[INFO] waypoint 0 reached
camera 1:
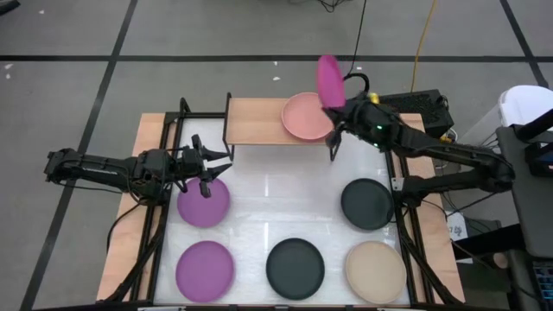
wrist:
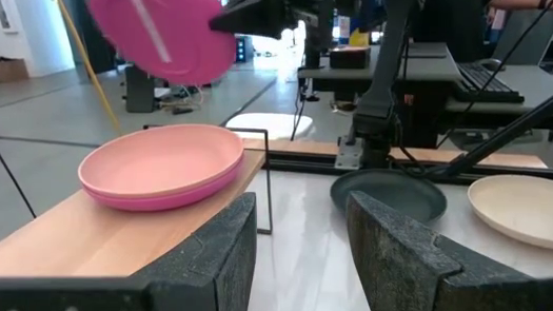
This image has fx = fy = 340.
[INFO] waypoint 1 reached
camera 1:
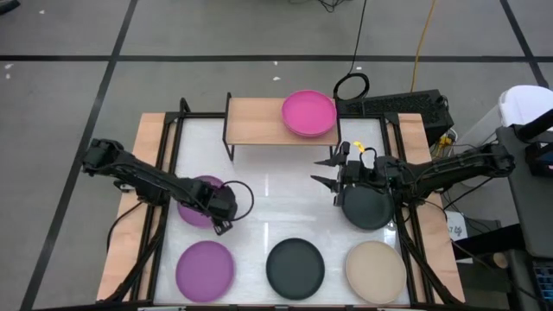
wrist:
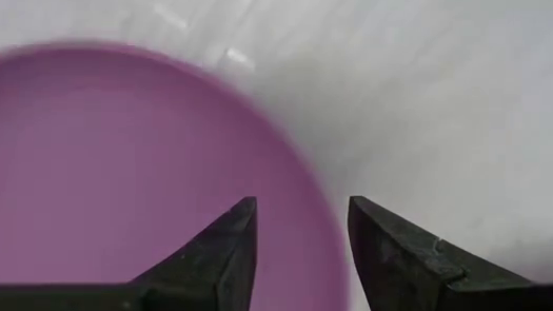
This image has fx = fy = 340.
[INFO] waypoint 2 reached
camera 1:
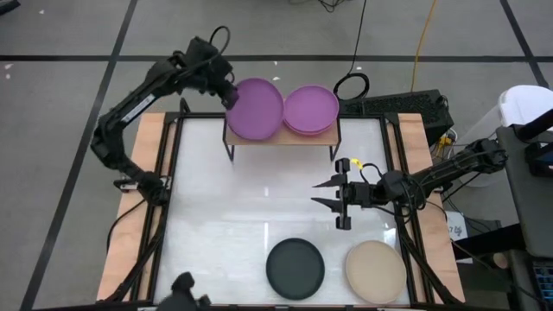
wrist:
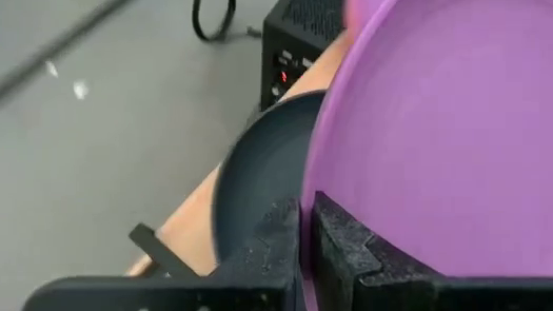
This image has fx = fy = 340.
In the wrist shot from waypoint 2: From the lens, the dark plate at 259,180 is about 262 millimetres away.
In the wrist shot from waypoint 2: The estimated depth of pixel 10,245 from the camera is 1196 millimetres.
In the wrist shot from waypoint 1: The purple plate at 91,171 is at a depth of 158 millimetres.
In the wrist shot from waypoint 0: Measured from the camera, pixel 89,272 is 295 millimetres away.
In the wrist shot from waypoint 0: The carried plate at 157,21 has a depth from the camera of 370 millimetres.
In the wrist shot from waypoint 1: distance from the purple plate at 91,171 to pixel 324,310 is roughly 130 millimetres
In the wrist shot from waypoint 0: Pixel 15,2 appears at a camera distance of 4577 millimetres.
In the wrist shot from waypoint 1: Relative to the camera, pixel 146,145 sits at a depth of 157 millimetres.
